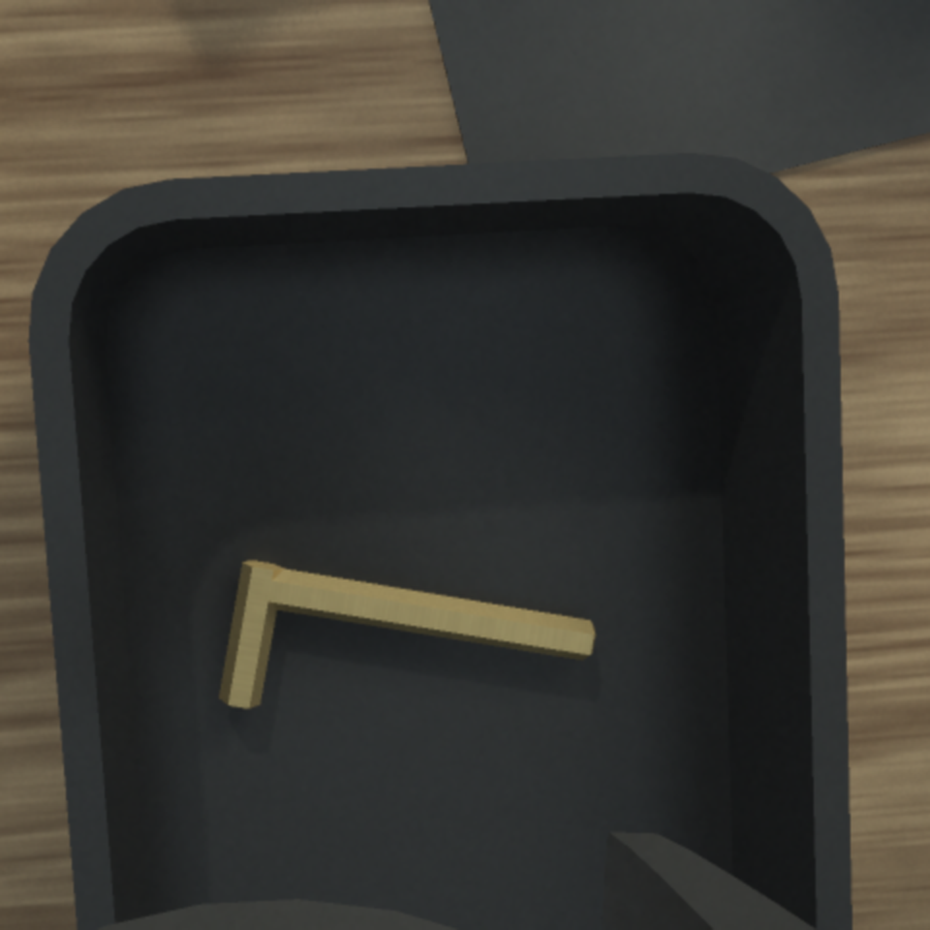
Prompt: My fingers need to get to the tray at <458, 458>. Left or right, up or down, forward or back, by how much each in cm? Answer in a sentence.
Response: Measured from the fingertips in the gripper frame, the tray lies 3.1cm to the right, 5.0cm up and 7.7cm forward.

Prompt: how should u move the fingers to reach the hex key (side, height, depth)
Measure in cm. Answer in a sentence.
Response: Along the gripper's own axes, the hex key is offset from the fingertips by 1.5cm to the right, 2.0cm up and 7.0cm forward.

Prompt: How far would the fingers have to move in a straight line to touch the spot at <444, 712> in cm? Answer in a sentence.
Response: The straight-line distance between the gripper tips and the spot at <444, 712> is 8.3cm.

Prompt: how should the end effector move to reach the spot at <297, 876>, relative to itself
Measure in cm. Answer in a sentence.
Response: Relative to the jaws and in their own frame, the spot at <297, 876> is 0.2cm to the left, 3.7cm down and 7.8cm forward.

